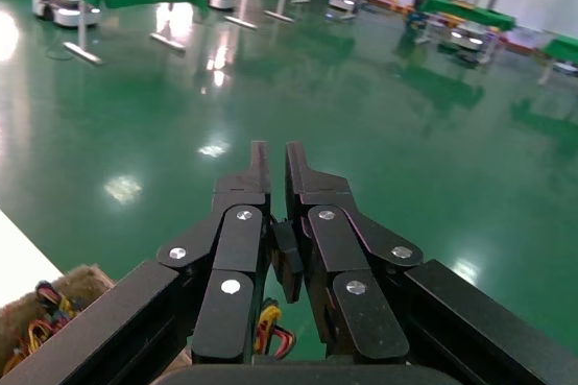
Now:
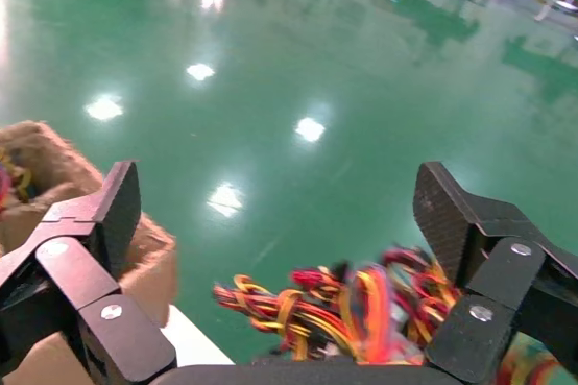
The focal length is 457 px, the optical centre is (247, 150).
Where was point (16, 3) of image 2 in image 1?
[43, 104]
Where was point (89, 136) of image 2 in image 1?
[108, 228]
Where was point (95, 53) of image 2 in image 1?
[117, 148]
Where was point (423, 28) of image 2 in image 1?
[428, 97]
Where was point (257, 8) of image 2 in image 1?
[266, 87]
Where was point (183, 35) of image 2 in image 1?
[198, 125]
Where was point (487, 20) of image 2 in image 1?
[491, 86]
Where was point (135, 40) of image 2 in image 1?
[154, 132]
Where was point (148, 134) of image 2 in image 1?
[170, 226]
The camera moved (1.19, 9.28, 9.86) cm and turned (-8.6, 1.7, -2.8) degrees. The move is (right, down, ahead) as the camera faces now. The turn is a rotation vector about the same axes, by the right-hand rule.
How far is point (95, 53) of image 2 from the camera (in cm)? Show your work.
Same point in image 1: (117, 148)
Lens distortion: small
Without the rotation = (117, 148) rotated by (8.6, -1.7, 2.8) degrees = (102, 72)
Shift in y = 72 - 53 = 19 px
Pixels from centre = 72 - 150 = -78 px
Depth = (focal length * move down - pixels from centre * move ahead) / shift = (457 * 9.28 - (-78) * 9.86) / 19 = (4240.96 - (-769.08)) / 19 = 5010.04 / 19 = 263.7 cm
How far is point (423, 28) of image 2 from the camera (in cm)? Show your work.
Same point in image 1: (428, 97)
Lens distortion: small
Without the rotation = (428, 97) rotated by (8.6, -1.7, 2.8) degrees = (421, 36)
Shift in y = 36 - 28 = 8 px, too small to triangulate
Depth by eye ≈ 432.9 cm
